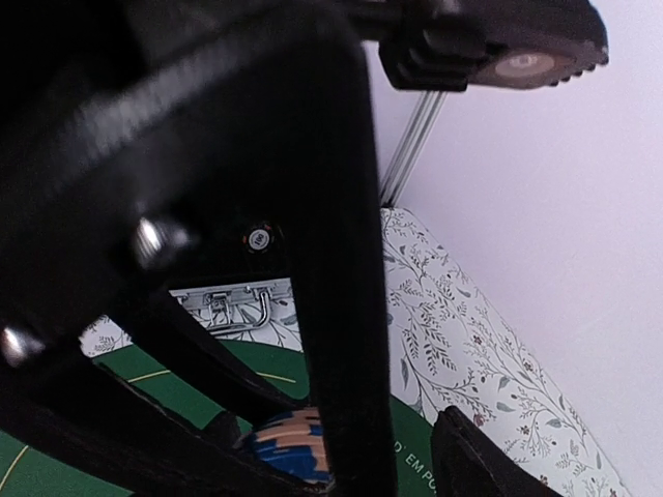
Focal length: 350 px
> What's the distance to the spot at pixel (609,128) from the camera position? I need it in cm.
I'd say 33.4 centimeters.
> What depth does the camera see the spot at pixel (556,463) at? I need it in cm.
It's about 31.5 centimeters away.
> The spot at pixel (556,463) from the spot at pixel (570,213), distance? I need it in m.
I get 0.323 meters.
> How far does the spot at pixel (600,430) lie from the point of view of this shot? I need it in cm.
I'd estimate 34.9 centimeters.
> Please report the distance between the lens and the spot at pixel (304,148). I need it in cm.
Maybe 2.9 centimeters.
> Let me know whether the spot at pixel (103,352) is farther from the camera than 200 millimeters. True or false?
True.
